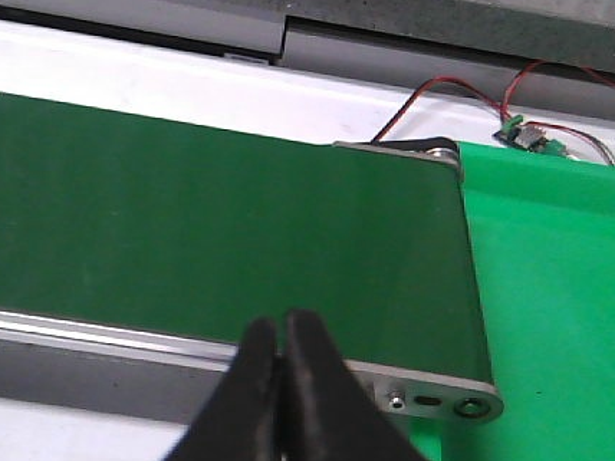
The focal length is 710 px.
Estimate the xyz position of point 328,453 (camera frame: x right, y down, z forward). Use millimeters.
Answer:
(2, 23, 76)

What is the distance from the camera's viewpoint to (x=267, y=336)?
10.4 cm

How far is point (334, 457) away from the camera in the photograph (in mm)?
75

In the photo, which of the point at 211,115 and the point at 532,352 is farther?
the point at 211,115

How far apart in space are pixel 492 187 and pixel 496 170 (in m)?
0.014

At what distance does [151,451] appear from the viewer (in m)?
0.341

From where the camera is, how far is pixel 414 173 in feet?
1.348

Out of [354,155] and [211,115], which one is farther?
[211,115]

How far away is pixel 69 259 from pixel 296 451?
10.24 inches

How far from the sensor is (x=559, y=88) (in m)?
0.589

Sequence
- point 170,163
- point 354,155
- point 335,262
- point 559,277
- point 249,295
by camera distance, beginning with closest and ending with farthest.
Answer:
point 249,295, point 335,262, point 170,163, point 354,155, point 559,277

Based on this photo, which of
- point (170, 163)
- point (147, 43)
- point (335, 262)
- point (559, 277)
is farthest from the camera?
point (147, 43)

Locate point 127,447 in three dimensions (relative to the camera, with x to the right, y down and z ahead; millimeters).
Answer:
(-85, 102, 340)

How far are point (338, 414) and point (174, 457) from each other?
19mm

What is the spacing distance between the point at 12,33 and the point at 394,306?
0.400 meters

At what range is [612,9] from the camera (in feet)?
1.810

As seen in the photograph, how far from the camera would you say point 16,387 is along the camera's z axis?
1.112ft

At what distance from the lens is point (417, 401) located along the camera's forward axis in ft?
1.053

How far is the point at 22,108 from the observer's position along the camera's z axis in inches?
15.45

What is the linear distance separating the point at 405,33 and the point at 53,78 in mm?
272

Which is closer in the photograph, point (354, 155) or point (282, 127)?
point (354, 155)

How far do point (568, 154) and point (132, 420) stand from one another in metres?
0.379

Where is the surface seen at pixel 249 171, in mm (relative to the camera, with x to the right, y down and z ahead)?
(-32, -33, 390)
